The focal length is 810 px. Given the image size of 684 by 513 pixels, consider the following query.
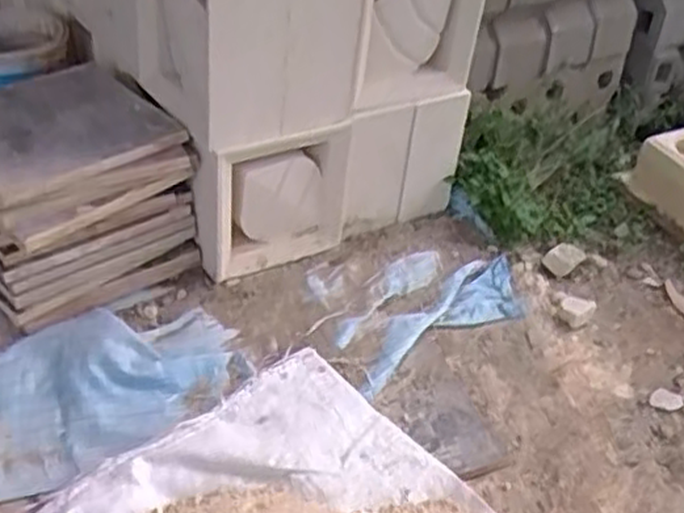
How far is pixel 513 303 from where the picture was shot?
3.687 feet

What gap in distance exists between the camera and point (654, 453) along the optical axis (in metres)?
0.928

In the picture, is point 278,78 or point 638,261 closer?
point 278,78

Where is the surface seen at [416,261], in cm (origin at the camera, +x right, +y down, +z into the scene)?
(10.8, 0.8, 116.9)

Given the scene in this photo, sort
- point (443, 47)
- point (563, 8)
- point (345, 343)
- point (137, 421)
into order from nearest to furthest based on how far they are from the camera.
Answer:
point (137, 421), point (345, 343), point (443, 47), point (563, 8)

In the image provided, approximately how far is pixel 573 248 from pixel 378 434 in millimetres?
501

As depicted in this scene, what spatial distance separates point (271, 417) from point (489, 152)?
0.572 meters

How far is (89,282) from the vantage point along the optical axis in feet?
3.178

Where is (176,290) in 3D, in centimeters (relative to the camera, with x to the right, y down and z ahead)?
(-21.6, 4.5, 104.8)

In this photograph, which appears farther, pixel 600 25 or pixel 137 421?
pixel 600 25

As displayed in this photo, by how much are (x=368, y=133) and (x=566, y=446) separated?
484 millimetres

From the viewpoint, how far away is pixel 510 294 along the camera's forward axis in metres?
1.139

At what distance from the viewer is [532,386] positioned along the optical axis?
101.1 cm

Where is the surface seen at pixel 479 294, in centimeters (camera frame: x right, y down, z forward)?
(19.1, 5.3, 112.3)

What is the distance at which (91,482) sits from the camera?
799mm

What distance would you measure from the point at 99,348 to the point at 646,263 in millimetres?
827

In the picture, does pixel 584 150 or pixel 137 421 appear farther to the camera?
pixel 584 150

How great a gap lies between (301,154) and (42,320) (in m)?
0.386

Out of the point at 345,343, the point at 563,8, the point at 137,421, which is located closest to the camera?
the point at 137,421

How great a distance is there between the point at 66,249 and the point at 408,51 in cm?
53.3

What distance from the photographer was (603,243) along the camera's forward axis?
1281mm

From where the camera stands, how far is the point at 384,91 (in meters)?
1.121

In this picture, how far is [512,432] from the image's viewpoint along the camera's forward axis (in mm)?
938
